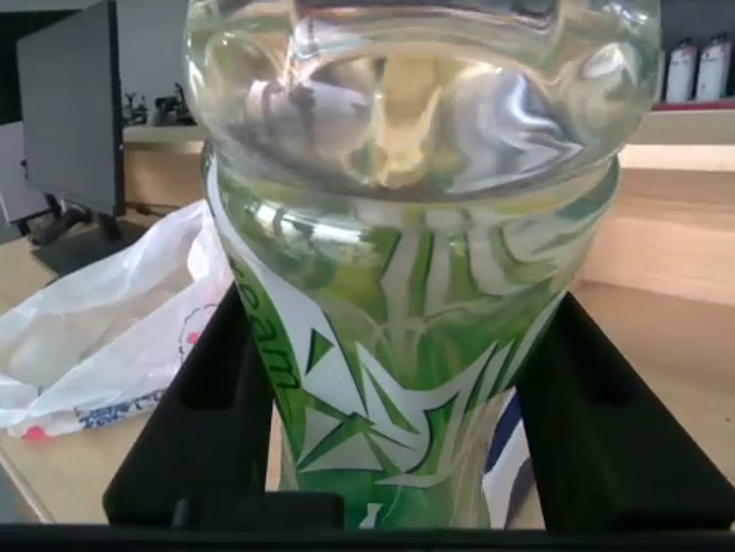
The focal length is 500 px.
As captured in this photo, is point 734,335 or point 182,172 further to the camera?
point 182,172

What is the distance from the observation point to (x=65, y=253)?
0.910 meters

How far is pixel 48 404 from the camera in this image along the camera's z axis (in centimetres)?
42.7

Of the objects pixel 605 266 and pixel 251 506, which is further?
pixel 605 266

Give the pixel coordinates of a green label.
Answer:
[401, 292]

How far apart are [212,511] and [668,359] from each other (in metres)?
0.450

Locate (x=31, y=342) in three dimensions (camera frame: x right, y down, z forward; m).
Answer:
(-0.363, 0.072, 0.531)

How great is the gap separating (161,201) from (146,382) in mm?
723

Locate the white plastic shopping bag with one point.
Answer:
(81, 345)

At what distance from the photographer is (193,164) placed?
0.935 meters

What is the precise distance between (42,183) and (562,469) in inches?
45.27

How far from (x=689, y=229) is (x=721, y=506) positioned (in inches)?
18.94

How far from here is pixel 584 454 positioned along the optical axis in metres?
0.074

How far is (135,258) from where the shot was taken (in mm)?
605

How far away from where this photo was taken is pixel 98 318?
0.584m

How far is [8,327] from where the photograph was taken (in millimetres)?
526

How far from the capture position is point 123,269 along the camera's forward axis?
1.991ft

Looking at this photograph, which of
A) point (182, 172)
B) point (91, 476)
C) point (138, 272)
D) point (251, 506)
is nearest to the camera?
point (251, 506)

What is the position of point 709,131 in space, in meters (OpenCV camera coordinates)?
(0.269, -0.114, 0.401)
